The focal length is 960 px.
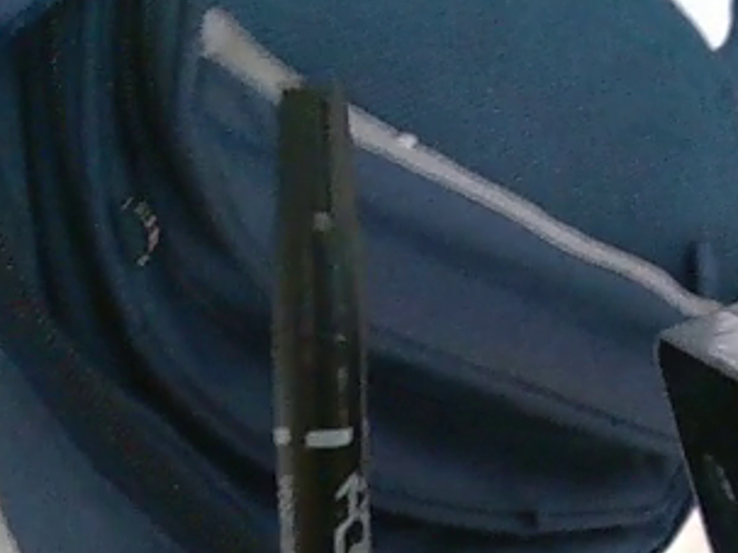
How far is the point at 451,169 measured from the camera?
0.784 feet

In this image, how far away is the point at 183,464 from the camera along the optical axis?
7.40 inches

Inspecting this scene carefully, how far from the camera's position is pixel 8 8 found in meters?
0.184

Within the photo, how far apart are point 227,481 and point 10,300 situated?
56 millimetres

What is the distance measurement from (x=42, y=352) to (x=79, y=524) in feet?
0.125

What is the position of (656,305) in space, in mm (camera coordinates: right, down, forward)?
(89, 9, 293)

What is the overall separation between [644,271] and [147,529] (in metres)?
0.174

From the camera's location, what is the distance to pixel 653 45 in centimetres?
31.7

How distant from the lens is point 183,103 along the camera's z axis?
7.58 inches

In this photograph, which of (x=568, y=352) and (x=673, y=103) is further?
(x=673, y=103)

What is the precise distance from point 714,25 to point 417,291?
20.8 centimetres

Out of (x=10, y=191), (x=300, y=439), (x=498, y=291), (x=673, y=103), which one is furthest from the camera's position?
(x=673, y=103)

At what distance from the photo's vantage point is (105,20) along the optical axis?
19.4 centimetres

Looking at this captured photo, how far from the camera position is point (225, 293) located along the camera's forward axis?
20.8 centimetres

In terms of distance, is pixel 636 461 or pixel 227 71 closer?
pixel 227 71

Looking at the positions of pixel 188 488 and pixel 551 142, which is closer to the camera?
pixel 188 488

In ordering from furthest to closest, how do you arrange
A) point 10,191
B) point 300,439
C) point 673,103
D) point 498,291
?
point 673,103, point 498,291, point 10,191, point 300,439

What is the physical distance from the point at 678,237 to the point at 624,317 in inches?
2.17

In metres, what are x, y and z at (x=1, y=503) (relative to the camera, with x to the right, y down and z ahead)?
(-0.078, 0.048, 0.202)

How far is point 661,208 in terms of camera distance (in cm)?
31.6

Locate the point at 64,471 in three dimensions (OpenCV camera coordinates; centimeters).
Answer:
(-6.0, 3.8, 18.7)

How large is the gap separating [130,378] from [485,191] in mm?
102

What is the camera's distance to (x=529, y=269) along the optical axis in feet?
0.828
